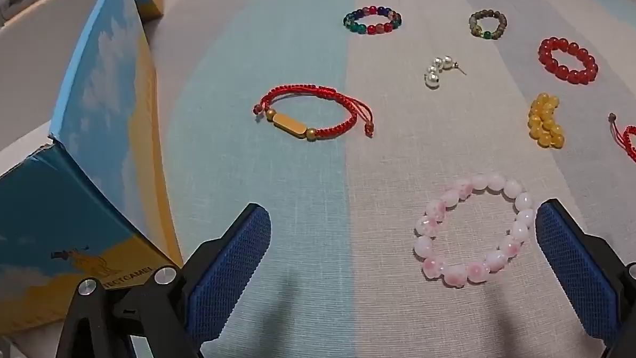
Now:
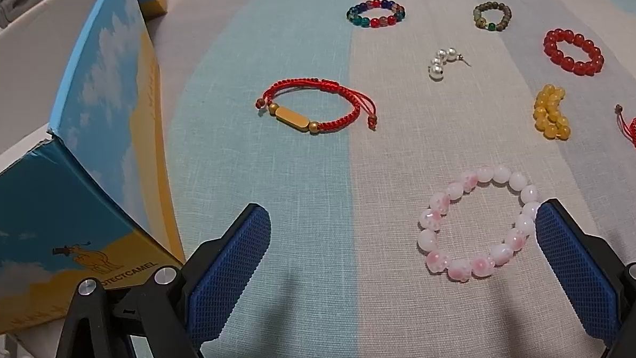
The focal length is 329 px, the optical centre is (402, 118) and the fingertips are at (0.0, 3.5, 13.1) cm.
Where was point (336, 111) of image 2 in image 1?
[333, 118]
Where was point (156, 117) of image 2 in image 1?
[153, 122]
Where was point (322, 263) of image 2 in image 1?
[320, 269]
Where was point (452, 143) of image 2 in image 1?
[447, 151]
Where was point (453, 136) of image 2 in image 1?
[449, 144]
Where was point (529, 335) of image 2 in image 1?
[524, 339]
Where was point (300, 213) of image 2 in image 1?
[298, 219]
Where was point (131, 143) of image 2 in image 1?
[130, 148]
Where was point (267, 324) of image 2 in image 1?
[265, 328]
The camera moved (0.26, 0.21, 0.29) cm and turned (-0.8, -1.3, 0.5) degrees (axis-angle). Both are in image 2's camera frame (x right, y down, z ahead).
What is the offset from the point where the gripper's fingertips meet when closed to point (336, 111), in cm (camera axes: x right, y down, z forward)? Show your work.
Match in image 1: (333, 118)
Lens distortion: small
With the camera's turn undone = (333, 118) rotated by (0.8, 1.3, -0.5) degrees = (341, 114)
Shift in x = 341 − 336 = 5 px, too small to triangulate
Estimated depth ≈ 23.5 cm
Right of the camera = (x − centre x) × depth ÷ focal length = (336 − 402) × 23.5 ÷ 329 = -4.7 cm
Down from the camera = (y − centre y) × depth ÷ focal length = (111 − 118) × 23.5 ÷ 329 = -0.5 cm
Offset = (right, down, depth) − fingertips = (-4.7, -0.5, 23.5) − (0.0, 3.5, 13.1) = (-4.7, -4.0, 10.4) cm
If I closed now, would that point be between the fingertips? no
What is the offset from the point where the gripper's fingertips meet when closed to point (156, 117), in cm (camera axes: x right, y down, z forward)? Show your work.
Match in image 1: (153, 122)
Lens distortion: too large to triangulate
Estimated depth ≈ 21.0 cm
Right of the camera ≈ -19.7 cm
Down from the camera ≈ -0.1 cm
Offset = (right, down, depth) − fingertips = (-19.7, -0.1, 21.0) − (0.0, 3.5, 13.1) = (-19.7, -3.6, 7.9) cm
If I closed now, would that point be between the fingertips? no
